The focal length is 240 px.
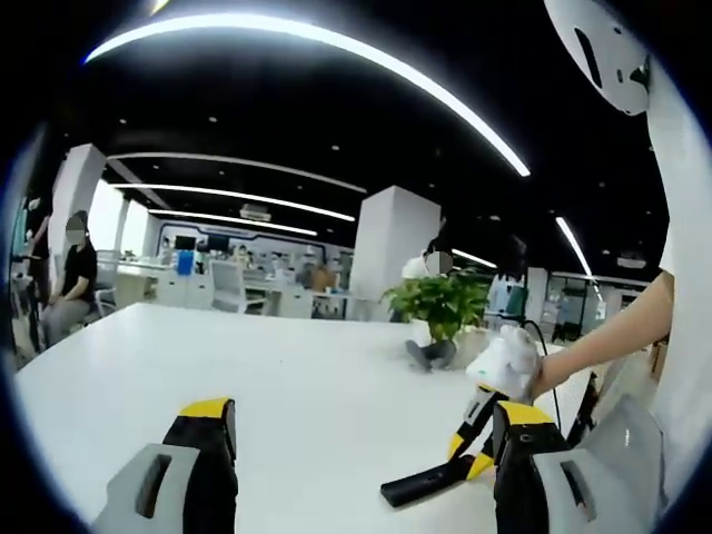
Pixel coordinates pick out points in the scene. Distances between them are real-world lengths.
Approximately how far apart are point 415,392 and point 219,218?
5.087m

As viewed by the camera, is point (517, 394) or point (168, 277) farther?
point (168, 277)

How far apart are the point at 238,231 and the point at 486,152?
4.545 metres

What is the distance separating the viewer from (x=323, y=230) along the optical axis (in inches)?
183.99

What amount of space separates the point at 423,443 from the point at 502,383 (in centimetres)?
18.3

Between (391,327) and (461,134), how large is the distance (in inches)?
87.42

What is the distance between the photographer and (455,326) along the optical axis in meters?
0.709

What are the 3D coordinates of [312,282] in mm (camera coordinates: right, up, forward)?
(-757, 60, 3102)

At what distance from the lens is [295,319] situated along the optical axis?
109.1 cm

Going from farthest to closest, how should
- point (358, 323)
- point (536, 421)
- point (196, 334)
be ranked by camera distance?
point (358, 323) → point (196, 334) → point (536, 421)

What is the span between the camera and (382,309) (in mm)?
3057

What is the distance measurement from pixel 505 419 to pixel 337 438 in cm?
29.8

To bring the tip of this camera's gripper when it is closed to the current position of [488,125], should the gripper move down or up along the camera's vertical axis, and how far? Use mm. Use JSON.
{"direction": "up", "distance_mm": 1602}

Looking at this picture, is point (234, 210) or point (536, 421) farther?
point (234, 210)

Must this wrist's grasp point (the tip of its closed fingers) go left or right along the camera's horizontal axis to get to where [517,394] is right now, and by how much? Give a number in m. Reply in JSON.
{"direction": "right", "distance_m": 0.169}

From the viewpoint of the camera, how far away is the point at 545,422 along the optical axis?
69 mm

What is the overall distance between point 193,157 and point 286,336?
3.661 m

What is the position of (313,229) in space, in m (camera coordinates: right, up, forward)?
(-1.126, 1.156, 4.611)

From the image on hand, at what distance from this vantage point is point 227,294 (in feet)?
6.104

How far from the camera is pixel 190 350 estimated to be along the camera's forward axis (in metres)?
0.465

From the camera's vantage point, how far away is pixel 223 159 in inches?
106.96

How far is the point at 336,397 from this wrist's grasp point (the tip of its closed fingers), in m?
0.362

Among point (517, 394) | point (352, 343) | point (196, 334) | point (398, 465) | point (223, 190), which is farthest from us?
point (223, 190)

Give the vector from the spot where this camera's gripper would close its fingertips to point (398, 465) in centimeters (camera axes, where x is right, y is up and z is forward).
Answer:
(4.4, -19.5, 12.8)

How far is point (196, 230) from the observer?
3.922 metres

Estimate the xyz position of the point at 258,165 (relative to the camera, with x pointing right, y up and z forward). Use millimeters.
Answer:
(-1686, 1862, 2983)

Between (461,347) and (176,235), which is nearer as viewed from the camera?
(461,347)
